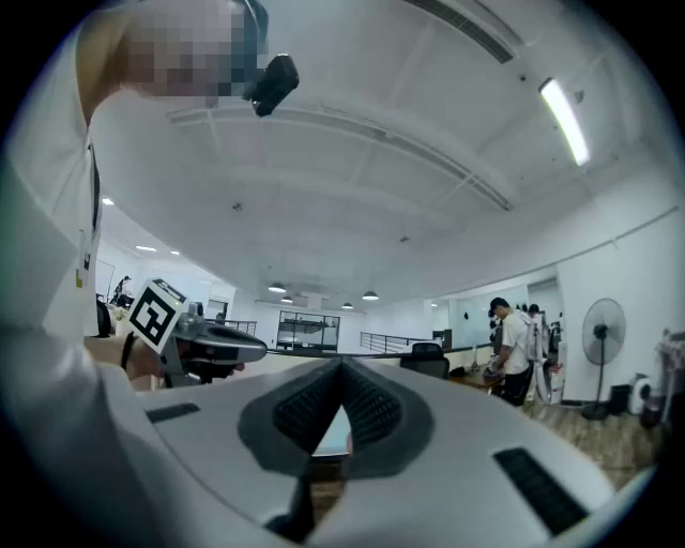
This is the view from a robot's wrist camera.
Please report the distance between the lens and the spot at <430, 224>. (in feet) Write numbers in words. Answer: eleven feet
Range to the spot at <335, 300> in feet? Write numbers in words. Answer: twenty-six feet
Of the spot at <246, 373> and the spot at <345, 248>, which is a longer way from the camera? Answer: the spot at <345, 248>
